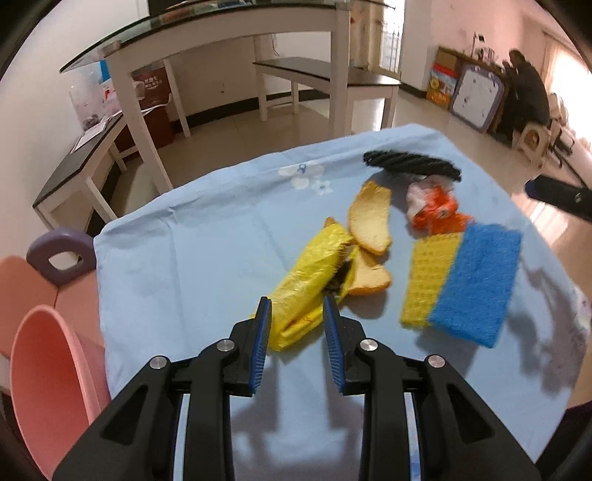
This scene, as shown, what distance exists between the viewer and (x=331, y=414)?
0.11m

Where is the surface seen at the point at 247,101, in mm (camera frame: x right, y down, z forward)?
(-381, -1097, 1485)

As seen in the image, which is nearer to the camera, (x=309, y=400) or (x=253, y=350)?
(x=253, y=350)

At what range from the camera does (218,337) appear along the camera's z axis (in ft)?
0.47

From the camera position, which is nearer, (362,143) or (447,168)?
(447,168)

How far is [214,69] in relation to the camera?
1186 mm

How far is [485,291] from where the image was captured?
10.5cm

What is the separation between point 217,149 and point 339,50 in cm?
96.4

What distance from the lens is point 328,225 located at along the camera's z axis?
171 mm

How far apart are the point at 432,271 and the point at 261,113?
1.57 m

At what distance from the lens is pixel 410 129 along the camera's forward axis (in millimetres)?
296

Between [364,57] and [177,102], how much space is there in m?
2.74

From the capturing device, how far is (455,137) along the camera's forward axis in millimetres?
1420

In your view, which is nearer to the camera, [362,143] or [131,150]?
[362,143]

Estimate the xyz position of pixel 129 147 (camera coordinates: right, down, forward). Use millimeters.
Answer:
(-1173, -680, 1168)

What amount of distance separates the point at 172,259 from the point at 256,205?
3.67 inches

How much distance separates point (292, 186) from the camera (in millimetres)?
225

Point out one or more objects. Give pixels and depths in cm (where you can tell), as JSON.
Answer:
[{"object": "black foam net", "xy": [411, 163]}, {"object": "crumpled orange wrapper", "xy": [437, 213], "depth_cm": 16.6}, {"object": "yellow plastic bag", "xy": [309, 285], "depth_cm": 13.9}, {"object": "pink bucket", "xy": [44, 370]}, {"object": "desk", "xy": [185, 259], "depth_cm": 17.8}, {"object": "purple stool", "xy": [59, 252]}]
